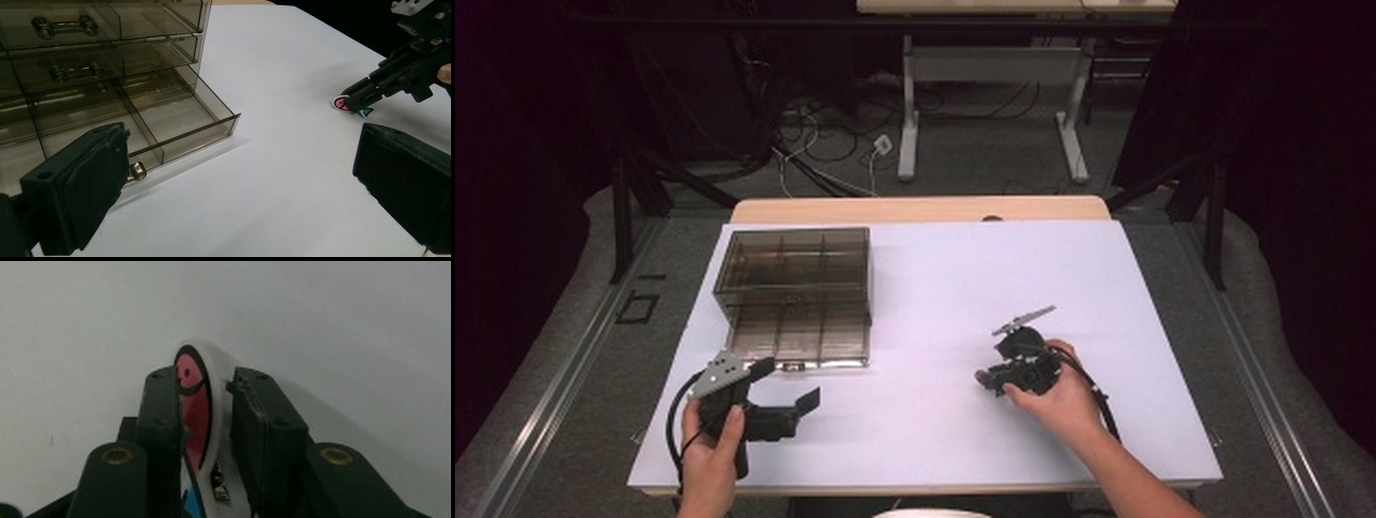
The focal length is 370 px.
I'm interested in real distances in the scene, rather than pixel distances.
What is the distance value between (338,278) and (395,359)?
0.030 metres

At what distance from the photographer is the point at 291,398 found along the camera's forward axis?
0.116 m

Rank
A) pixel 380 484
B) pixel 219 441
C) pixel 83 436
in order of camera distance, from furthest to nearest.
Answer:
pixel 83 436, pixel 219 441, pixel 380 484

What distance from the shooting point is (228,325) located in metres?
0.122

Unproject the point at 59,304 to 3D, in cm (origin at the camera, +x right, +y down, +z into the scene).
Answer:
(-6.1, -3.1, 12.8)

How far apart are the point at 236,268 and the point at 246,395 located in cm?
5.9

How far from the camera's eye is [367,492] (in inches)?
2.50

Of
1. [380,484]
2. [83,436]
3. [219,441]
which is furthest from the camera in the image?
[83,436]

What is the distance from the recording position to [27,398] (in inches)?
4.82

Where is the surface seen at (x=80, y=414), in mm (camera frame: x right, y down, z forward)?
(-49, 8, 120)

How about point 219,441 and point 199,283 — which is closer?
point 219,441

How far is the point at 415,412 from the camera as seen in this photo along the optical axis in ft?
0.372

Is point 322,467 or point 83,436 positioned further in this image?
point 83,436

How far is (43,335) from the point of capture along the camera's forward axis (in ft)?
0.414

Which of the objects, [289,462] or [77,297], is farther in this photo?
[77,297]

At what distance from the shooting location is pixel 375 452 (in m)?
0.112

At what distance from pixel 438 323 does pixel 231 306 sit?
61mm

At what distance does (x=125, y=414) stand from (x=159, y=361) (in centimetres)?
2.1

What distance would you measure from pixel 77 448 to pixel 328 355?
8.5 centimetres

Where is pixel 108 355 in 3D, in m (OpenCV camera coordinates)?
(-0.040, -0.011, 0.123)

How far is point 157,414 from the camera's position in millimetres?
76

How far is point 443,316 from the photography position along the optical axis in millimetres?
118
